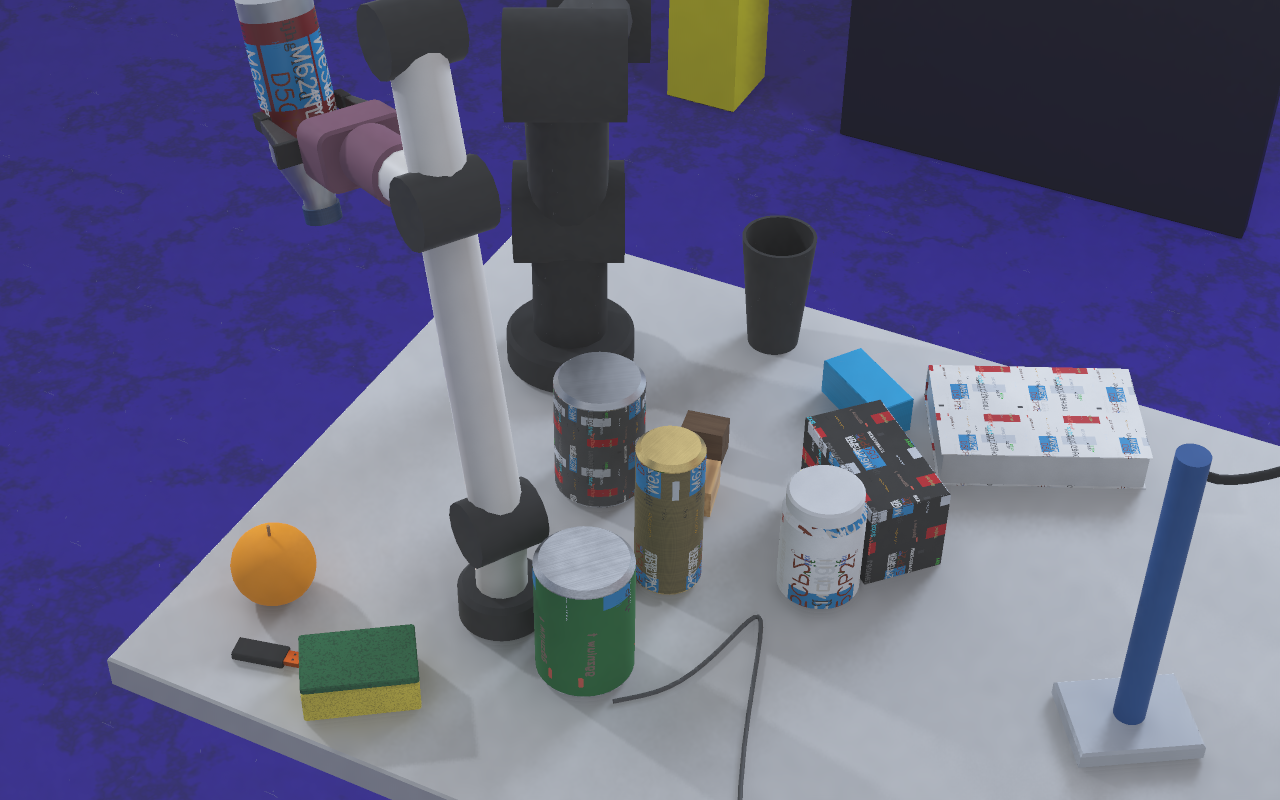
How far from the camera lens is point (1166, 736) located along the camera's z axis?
4.650 ft

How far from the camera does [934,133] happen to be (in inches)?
132.58

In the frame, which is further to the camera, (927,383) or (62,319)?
(62,319)

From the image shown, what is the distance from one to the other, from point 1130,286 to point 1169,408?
300mm

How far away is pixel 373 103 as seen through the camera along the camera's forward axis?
4.757ft

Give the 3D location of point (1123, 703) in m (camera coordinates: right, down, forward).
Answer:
(0.345, 0.217, 1.416)

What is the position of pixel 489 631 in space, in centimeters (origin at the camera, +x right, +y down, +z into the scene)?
(-11.3, 17.4, 149.1)

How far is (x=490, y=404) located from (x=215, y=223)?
193.6 centimetres

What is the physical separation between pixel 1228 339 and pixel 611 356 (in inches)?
66.75

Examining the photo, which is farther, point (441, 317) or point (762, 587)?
point (762, 587)

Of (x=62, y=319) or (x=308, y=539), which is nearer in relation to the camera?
(x=308, y=539)

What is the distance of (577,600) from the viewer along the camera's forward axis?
54.73 inches

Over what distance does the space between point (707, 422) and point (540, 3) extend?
2307mm

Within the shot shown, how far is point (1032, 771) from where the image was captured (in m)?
1.410

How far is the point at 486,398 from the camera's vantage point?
1.398 m

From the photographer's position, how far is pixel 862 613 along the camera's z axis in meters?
1.529

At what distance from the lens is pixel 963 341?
3007 mm
